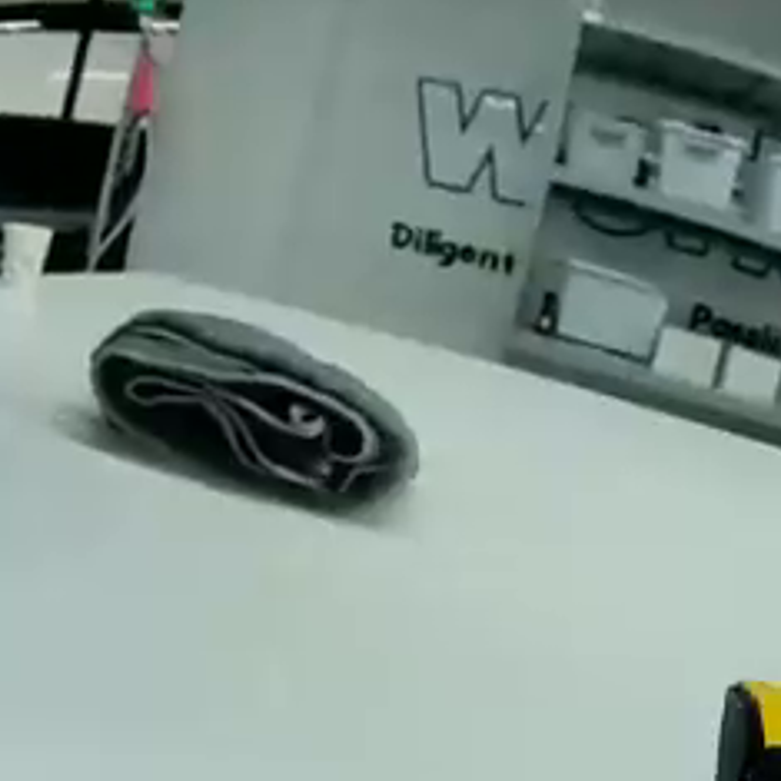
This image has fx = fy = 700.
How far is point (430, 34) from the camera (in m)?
2.709
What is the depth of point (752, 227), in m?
1.856
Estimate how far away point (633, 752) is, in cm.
23.9
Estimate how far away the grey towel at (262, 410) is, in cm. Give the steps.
Physical size ≈ 22.3 cm
Edges: (97, 346), (413, 469)
Size in the image = √((413 - 97)² + (469 - 346)²) = 339 px
Distance from the camera = focal length · physical size / size in the image = 700 · 22.3 / 339 = 46.0 cm
